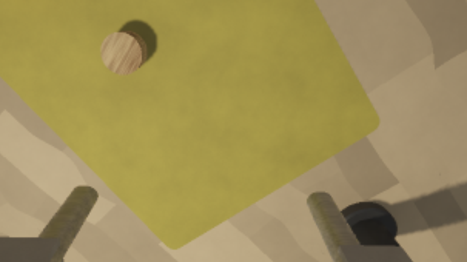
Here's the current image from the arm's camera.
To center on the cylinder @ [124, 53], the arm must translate left.
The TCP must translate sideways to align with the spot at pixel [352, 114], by 18.3 centimeters right.
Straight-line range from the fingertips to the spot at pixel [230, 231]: 36.2 centimeters.
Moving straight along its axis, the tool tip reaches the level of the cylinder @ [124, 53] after 24.8 centimeters.
